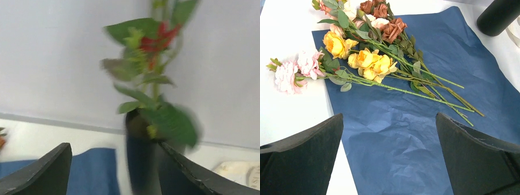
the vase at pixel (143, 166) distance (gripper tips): 165 millimetres
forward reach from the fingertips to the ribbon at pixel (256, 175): 100 millimetres
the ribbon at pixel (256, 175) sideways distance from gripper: Right: 261 millimetres
